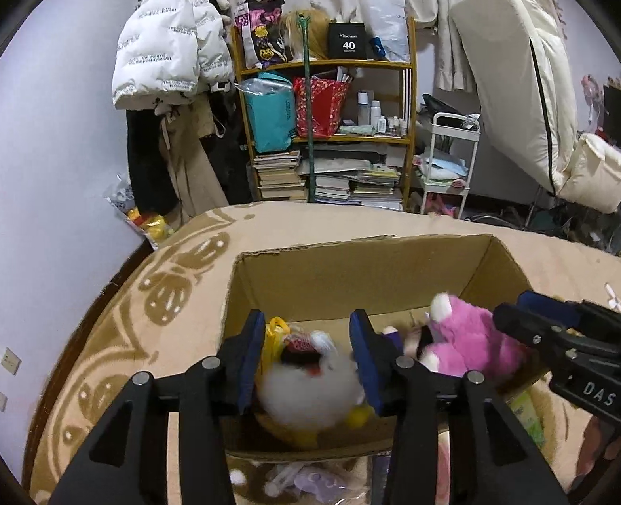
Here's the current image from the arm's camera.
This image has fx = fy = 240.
the pink plush toy located at column 469, row 343 z-depth = 13 cm
pixel column 373, row 224 z-depth = 42 cm
pixel column 250, row 184 z-depth = 107 cm
pixel column 259, row 246 z-depth = 38 cm
the crowded shelf located at column 322, row 113 z-depth = 83 cm
the open cardboard box located at column 350, row 280 z-depth = 21 cm
pixel column 123, row 245 depth (from camera) = 92 cm
pixel column 209, row 350 camera range = 24 cm
